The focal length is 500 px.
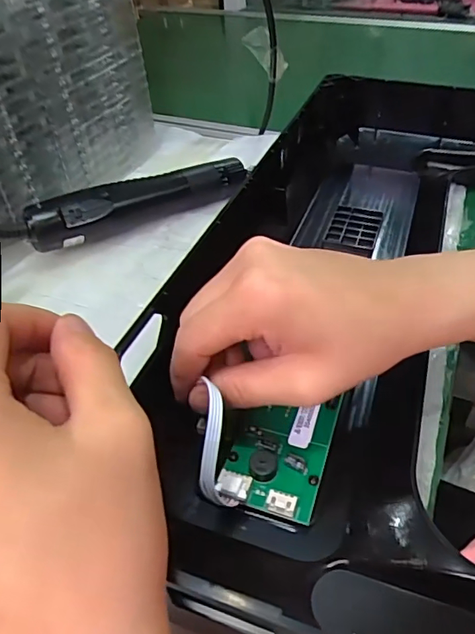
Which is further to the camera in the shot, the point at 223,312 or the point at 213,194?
the point at 213,194

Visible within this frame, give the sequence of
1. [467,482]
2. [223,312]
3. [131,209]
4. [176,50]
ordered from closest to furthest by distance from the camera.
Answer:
[223,312] < [131,209] < [467,482] < [176,50]

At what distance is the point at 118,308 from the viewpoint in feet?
1.151

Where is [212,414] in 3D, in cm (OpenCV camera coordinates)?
(-1.1, 4.3, 22.1)

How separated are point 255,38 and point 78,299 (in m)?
0.327

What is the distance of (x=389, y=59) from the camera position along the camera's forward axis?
1.016 m

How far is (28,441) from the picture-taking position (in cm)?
13.2

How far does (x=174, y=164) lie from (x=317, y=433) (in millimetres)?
387

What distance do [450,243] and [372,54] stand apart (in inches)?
30.92

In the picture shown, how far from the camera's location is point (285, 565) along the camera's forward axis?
0.214 metres

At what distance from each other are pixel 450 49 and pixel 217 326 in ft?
3.363

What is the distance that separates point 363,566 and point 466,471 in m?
0.631

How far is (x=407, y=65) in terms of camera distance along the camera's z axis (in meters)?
1.018

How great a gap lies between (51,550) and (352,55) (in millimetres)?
1141

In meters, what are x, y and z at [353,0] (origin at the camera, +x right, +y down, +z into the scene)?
(0.261, -0.710, 1.121)

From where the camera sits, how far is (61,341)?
17.1cm

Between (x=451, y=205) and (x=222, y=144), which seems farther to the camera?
(x=222, y=144)

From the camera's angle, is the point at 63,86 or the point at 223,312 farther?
the point at 63,86

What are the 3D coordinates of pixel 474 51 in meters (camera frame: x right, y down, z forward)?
(0.463, -0.520, 0.977)

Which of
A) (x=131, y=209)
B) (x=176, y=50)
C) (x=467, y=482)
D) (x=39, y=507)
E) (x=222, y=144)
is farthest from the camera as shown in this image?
(x=176, y=50)

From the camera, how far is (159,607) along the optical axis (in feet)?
0.416

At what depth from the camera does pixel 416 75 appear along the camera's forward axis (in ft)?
3.421

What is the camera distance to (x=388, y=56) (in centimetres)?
101.4
